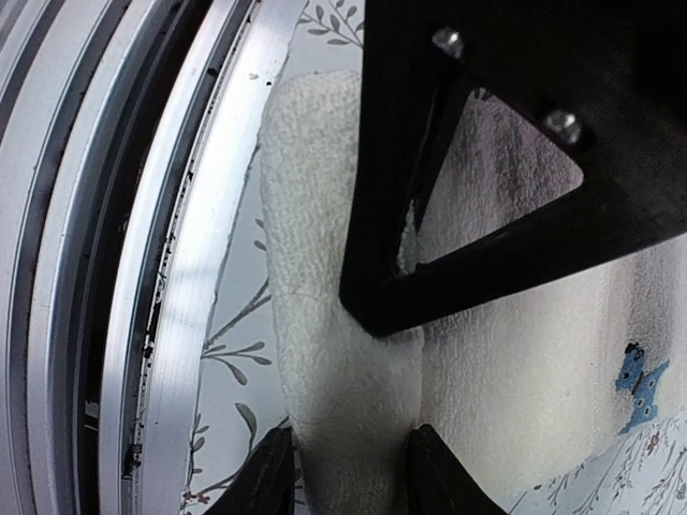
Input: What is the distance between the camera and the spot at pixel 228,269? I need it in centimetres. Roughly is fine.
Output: About 10 centimetres
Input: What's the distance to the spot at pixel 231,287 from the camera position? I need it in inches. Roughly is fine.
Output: About 4 inches
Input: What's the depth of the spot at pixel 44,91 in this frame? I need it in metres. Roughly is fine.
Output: About 0.08 metres
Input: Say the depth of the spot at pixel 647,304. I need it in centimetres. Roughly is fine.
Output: About 13 centimetres
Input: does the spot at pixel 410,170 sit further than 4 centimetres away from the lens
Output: Yes
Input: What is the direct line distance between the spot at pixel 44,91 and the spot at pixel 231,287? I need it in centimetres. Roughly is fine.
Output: About 9 centimetres
